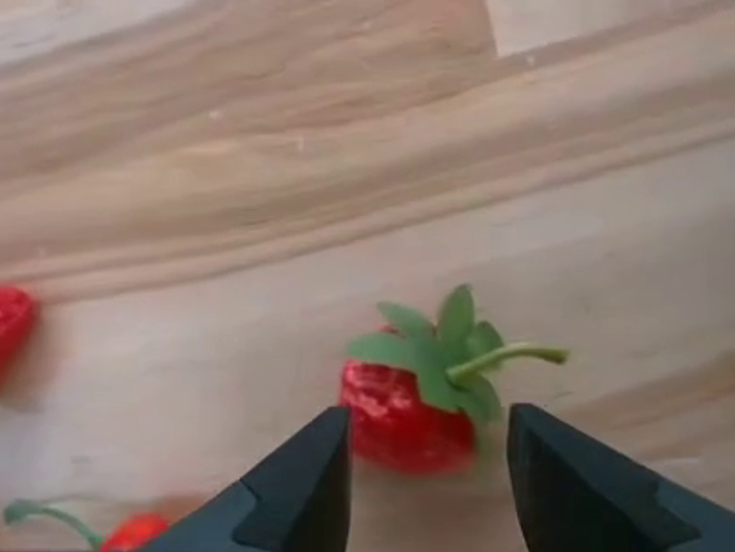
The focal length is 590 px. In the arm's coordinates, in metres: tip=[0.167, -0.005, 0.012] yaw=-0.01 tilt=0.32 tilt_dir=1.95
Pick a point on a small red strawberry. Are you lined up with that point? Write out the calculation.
Small red strawberry: pixel (414, 409)
Where the gripper would land: (439, 415)
Offset right in the image ≈ -0.005 m
Offset up in the image ≈ 0.001 m
Image right, in the arm's axes = (cos(yaw), sin(yaw)) = (cos(-0.01), sin(-0.01)) = (1.000, -0.010)
Image up, in the arm's axes = (-sin(yaw), cos(yaw)) = (0.010, 1.000)
Move = offset right × image right + offset up × image up = -0.005 × (1.000, -0.010) + 0.001 × (0.010, 1.000) = (-0.005, 0.001) m
Goal = tip + move = (0.167, -0.005) + (-0.005, 0.001) = (0.162, -0.004) m
Length of the move = √((-0.005)² + 0.001²) = 0.005 m
Lined up (within 0.02 m)? 0.005 < 0.02, so yes
